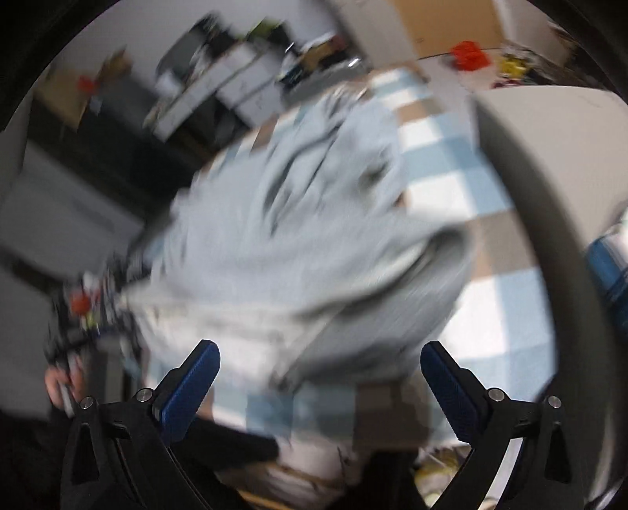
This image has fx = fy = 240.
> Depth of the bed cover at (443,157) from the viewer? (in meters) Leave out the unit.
0.232
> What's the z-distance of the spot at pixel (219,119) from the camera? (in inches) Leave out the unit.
56.4
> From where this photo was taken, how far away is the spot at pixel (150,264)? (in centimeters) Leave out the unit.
58.0
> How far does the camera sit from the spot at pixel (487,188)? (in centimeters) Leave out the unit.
19.0
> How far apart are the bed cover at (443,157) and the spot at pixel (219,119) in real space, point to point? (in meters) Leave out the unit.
1.774
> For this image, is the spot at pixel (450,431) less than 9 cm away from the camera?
No
